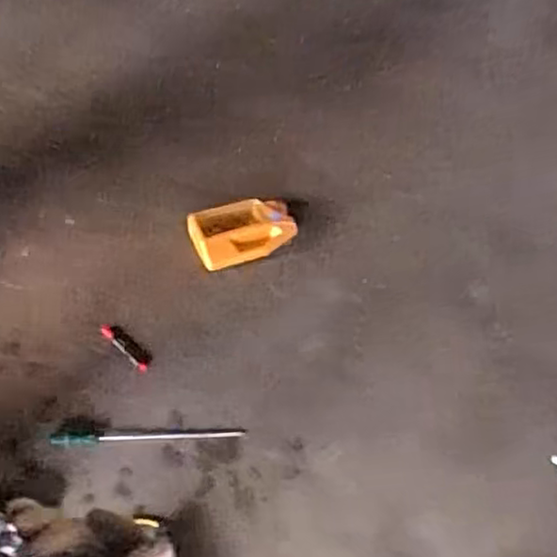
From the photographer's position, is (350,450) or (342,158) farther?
(342,158)

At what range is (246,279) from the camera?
1.623 meters

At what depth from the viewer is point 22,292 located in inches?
64.20

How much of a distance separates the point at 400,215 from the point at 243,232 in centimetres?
39.7

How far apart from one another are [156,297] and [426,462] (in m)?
0.702

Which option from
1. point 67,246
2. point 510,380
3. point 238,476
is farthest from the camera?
point 67,246

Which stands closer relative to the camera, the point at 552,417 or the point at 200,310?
the point at 552,417

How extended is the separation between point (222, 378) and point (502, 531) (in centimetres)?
62.6

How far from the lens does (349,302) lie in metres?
1.637

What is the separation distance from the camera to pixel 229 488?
52.64 inches

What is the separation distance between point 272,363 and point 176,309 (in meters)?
0.260

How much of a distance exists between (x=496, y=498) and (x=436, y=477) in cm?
12.1

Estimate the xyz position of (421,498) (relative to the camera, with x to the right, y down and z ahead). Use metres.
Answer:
(0.287, 0.444, 1.427)

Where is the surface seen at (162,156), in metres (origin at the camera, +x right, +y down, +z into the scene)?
(-0.312, -0.327, 1.870)

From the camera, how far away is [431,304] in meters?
1.636

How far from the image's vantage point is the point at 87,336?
1555mm

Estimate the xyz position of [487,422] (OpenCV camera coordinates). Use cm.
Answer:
(43.4, 30.0, 148.1)

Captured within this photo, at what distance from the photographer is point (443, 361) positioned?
1589 millimetres

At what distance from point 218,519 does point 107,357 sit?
1.419ft

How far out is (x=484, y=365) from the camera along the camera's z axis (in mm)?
1565

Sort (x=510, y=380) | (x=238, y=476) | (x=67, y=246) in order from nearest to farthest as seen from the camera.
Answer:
(x=238, y=476)
(x=510, y=380)
(x=67, y=246)

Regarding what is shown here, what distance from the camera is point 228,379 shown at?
1.507m
